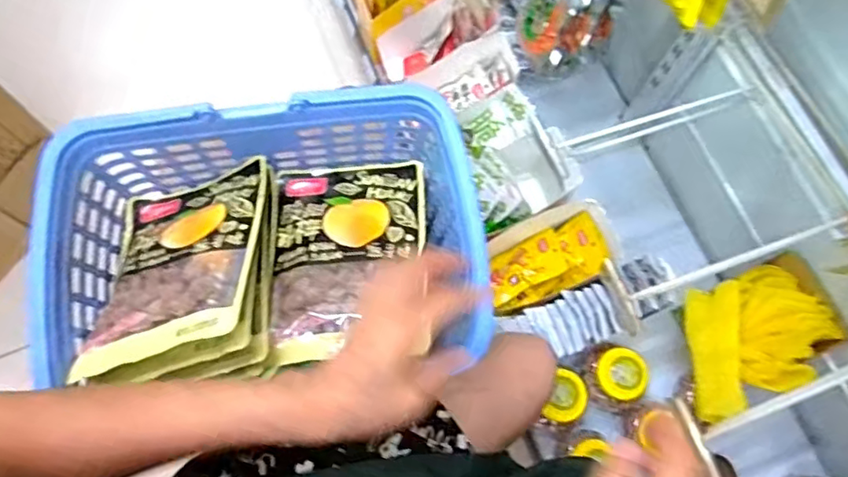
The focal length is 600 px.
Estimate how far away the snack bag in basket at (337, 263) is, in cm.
61.6
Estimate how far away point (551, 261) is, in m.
0.931
